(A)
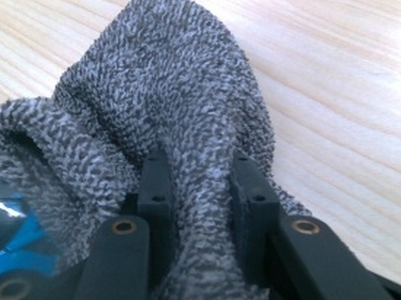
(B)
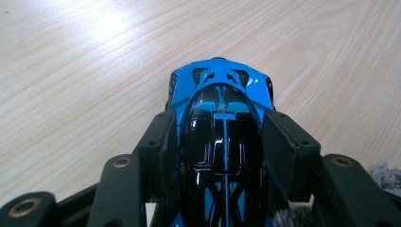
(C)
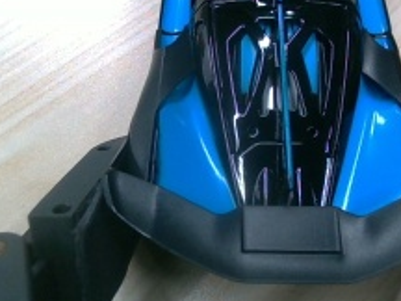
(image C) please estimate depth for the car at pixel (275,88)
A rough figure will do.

0.08 m

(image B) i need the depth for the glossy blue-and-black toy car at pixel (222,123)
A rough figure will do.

0.09 m

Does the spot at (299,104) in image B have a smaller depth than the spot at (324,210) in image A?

nope

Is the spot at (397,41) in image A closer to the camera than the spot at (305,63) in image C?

nope

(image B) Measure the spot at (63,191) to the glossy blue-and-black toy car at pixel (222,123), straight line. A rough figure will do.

0.10 m

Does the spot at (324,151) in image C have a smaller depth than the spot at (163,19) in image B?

yep

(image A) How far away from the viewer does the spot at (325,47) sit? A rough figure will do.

0.16 m

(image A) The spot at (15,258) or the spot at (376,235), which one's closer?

the spot at (15,258)

